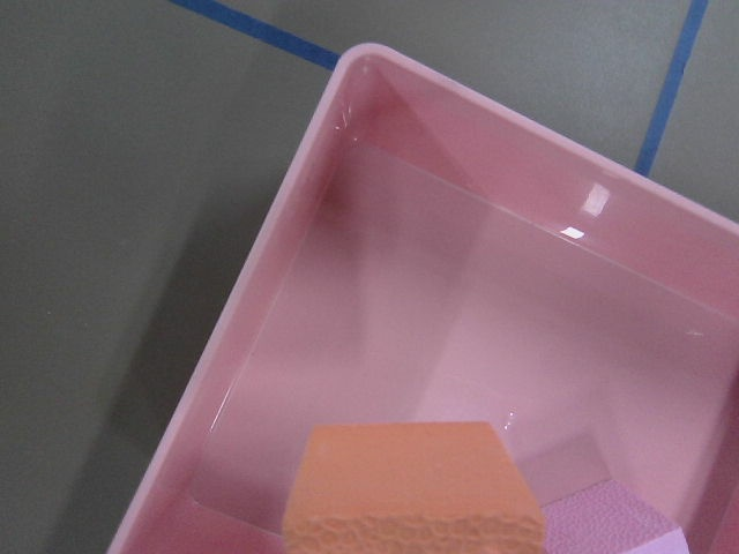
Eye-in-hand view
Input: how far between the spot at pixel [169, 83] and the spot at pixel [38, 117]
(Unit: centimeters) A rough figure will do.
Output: 7
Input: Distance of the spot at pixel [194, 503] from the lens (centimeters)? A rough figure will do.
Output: 30
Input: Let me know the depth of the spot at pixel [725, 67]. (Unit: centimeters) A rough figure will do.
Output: 34
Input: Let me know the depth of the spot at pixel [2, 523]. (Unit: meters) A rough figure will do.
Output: 0.30
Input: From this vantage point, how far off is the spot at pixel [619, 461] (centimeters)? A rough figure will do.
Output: 33
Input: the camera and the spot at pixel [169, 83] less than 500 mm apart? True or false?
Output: true
